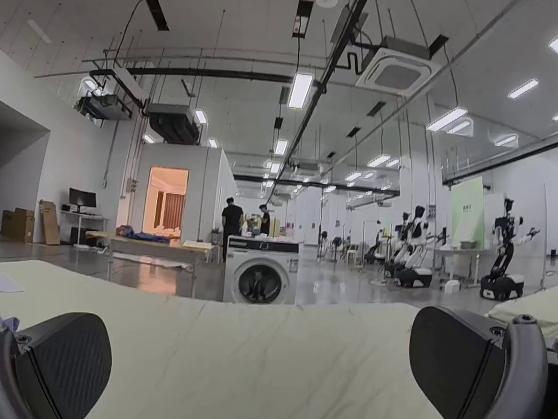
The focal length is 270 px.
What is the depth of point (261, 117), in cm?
946.3
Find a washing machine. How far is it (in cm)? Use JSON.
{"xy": [261, 266], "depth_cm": 214.6}
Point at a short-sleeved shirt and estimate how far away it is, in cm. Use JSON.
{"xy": [233, 213], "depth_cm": 629.9}
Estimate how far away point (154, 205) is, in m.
7.301
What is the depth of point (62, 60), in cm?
632.8
